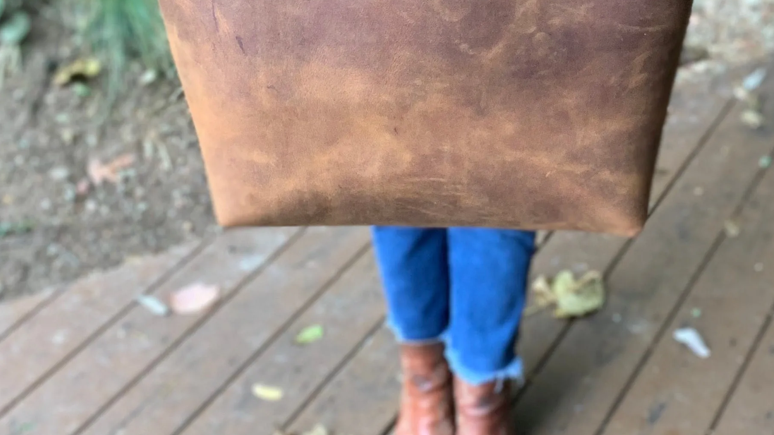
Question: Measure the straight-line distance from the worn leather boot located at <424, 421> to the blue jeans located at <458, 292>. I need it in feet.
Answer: 0.8 ft.

